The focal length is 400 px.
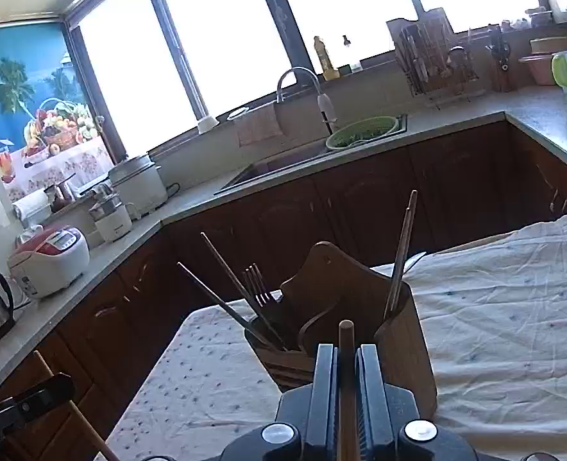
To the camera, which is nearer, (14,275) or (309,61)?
(14,275)

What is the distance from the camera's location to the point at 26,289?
1280 millimetres

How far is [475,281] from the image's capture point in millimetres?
487

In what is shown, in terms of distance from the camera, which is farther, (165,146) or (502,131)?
(165,146)

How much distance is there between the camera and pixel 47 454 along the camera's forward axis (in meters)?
0.893

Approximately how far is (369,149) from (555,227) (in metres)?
0.859

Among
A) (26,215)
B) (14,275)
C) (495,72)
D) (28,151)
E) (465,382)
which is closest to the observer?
(465,382)

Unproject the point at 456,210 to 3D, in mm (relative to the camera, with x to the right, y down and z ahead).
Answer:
(604, -74, 1297)

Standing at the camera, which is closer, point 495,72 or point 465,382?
point 465,382

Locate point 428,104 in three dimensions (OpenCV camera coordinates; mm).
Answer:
(602, -543, 1544)

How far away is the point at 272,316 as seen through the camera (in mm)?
379

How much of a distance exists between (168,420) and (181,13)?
221.1cm

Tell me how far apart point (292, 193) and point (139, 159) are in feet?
3.204

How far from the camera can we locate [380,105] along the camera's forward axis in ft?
5.629

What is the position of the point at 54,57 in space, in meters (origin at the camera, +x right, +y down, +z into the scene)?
(-1.498, -1.099, 2.040)

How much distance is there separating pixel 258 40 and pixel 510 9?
131.4cm

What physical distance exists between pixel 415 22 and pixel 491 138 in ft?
2.064

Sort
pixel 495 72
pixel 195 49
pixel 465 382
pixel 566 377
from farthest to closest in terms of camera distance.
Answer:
1. pixel 195 49
2. pixel 495 72
3. pixel 465 382
4. pixel 566 377

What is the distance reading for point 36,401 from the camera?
191 mm

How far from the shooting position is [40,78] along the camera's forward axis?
1.928 metres

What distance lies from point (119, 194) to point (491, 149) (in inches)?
67.02

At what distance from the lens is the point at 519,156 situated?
1082 millimetres

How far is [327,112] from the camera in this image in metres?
1.688
